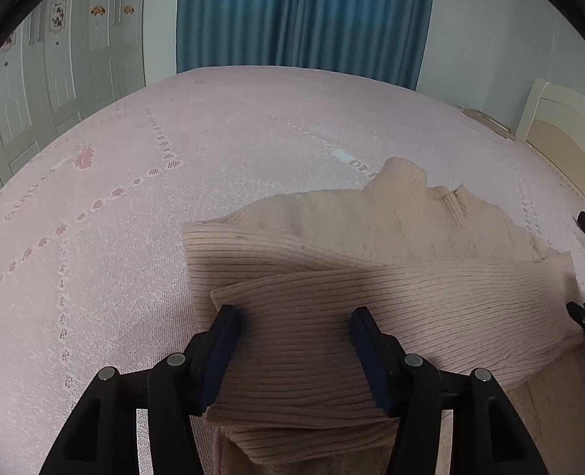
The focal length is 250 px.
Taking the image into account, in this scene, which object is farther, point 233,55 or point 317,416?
point 233,55

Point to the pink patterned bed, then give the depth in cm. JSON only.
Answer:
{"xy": [137, 194], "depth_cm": 20.5}

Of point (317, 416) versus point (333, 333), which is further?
point (333, 333)

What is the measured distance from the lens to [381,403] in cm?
6.3

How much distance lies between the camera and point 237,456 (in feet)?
0.239

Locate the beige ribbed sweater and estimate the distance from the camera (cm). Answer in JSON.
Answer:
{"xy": [339, 276], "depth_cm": 12.4}

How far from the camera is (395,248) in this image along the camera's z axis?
16.7cm

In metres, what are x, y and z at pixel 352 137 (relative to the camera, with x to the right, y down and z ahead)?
(0.088, -0.149, 0.343)

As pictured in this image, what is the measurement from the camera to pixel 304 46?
1.410 m

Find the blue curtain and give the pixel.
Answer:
(298, 20)

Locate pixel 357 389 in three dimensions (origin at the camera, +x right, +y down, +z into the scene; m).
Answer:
(0.028, 0.065, 0.089)

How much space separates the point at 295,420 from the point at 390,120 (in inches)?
21.36

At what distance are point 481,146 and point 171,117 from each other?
0.750m

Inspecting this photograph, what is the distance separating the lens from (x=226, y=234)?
0.132m

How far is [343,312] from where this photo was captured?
0.115 m

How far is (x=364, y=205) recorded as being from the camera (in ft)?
0.644

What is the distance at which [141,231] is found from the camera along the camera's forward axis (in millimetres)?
171

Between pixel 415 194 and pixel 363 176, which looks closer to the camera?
pixel 415 194

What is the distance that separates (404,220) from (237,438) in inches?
7.32

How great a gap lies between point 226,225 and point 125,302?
3.25 inches
